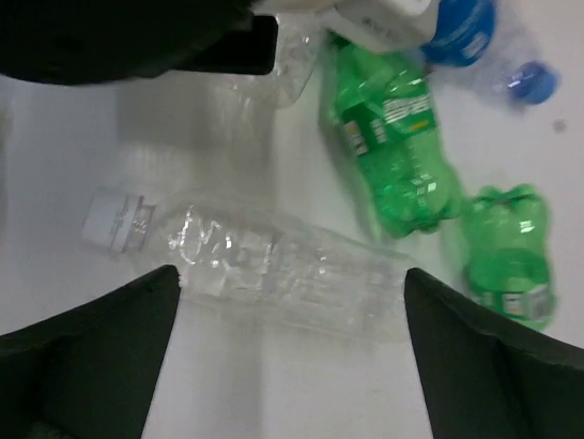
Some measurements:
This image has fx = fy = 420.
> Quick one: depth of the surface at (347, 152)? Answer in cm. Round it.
31
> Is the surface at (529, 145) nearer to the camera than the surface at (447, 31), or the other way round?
surface at (447, 31)
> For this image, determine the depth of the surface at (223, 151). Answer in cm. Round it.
27
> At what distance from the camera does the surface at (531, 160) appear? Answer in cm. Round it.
39
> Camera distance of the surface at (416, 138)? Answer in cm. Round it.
27
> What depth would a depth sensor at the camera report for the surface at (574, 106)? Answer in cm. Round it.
41
